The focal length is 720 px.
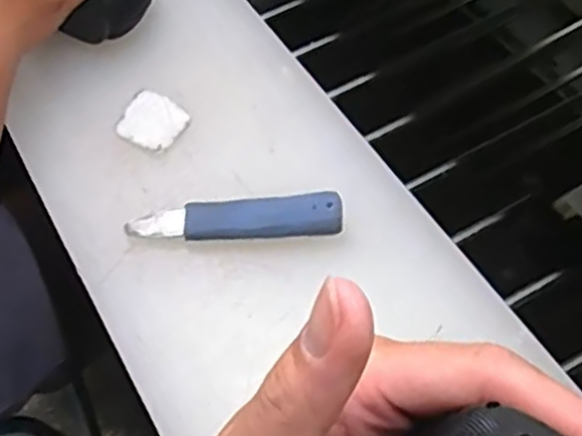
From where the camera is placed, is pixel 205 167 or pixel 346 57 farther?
pixel 346 57

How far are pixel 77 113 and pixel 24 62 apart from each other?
0.056 meters

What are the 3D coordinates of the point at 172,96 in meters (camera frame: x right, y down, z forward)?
(-0.100, -0.102, 0.608)

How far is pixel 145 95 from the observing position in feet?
2.011

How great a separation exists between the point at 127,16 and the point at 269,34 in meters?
0.127

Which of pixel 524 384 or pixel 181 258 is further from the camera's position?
pixel 181 258

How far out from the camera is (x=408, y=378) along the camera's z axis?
0.206 metres

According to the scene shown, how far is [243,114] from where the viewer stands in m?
0.601

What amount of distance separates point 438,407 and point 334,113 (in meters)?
0.427

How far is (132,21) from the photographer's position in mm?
630

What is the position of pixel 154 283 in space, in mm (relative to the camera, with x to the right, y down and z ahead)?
(-99, 48, 524)

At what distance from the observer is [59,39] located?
23.70 inches

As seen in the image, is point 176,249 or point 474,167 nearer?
point 176,249

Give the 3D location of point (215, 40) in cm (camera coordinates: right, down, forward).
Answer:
(-6.7, -15.8, 64.6)

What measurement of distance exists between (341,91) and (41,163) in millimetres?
284

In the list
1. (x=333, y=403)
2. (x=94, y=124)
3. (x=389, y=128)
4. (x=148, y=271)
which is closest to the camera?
(x=333, y=403)

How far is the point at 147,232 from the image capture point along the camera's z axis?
1.747 feet

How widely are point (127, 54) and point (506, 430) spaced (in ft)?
1.763

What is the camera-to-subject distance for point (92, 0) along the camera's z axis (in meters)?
0.604

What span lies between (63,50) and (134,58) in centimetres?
6.3

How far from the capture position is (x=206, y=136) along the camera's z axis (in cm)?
58.9

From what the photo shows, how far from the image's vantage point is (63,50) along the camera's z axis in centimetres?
60.3

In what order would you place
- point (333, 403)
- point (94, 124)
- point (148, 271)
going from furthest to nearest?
point (94, 124)
point (148, 271)
point (333, 403)
